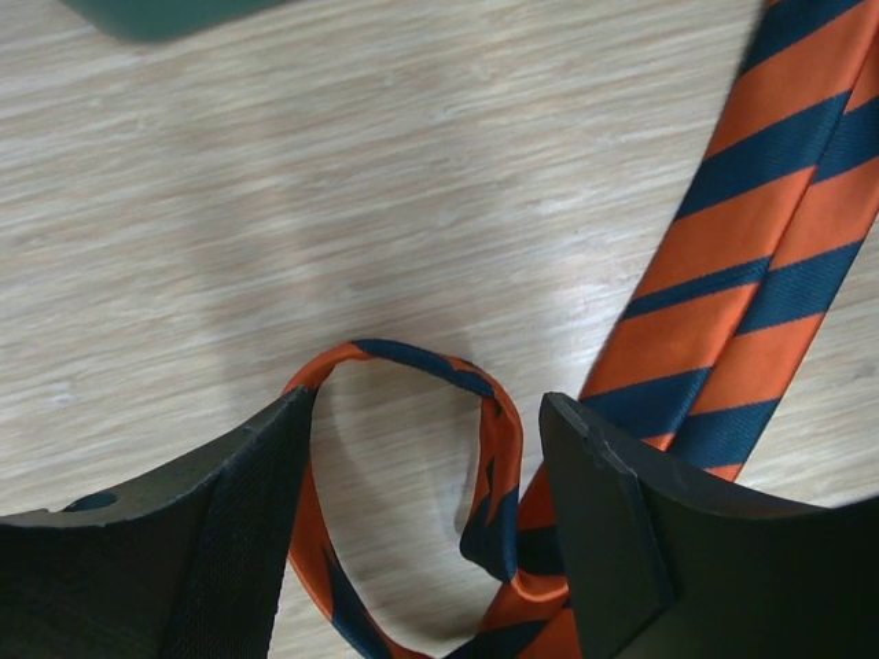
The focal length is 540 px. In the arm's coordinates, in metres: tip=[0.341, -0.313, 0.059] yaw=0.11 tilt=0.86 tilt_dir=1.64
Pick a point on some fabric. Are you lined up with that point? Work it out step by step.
Fabric: at (694, 370)
Spot straight below the gripper: (423, 381)
Error right in the picture ≈ 0.087 m
Error up in the picture ≈ 0.005 m
Picture right, in the arm's axes = (cos(yaw), sin(yaw)) = (cos(0.11), sin(0.11)) = (0.994, 0.110)
Picture up, in the arm's axes = (-sin(yaw), cos(yaw)) = (-0.110, 0.994)
Move = error right × picture right + error up × picture up = 0.087 × (0.994, 0.110) + 0.005 × (-0.110, 0.994) = (0.086, 0.015) m
Target = tip + move = (0.341, -0.313) + (0.086, 0.015) = (0.427, -0.298) m
Distance to move = √(0.086² + 0.015²) = 0.087 m
Lined up (within 0.02 m)? 0.087 ≥ 0.02, so no
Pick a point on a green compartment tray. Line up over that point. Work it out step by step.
Green compartment tray: at (129, 19)
Spot straight below the gripper: (423, 381)
Error right in the picture ≈ -0.091 m
Error up in the picture ≈ 0.113 m
Picture right, in the arm's axes = (cos(yaw), sin(yaw)) = (cos(0.11), sin(0.11)) = (0.994, 0.110)
Picture up, in the arm's axes = (-sin(yaw), cos(yaw)) = (-0.110, 0.994)
Move = error right × picture right + error up × picture up = -0.091 × (0.994, 0.110) + 0.113 × (-0.110, 0.994) = (-0.103, 0.102) m
Target = tip + move = (0.341, -0.313) + (-0.103, 0.102) = (0.238, -0.211) m
Distance to move = √((-0.103)² + 0.102²) = 0.145 m
Lined up to begin with (within 0.02 m)? 0.145 ≥ 0.02, so no
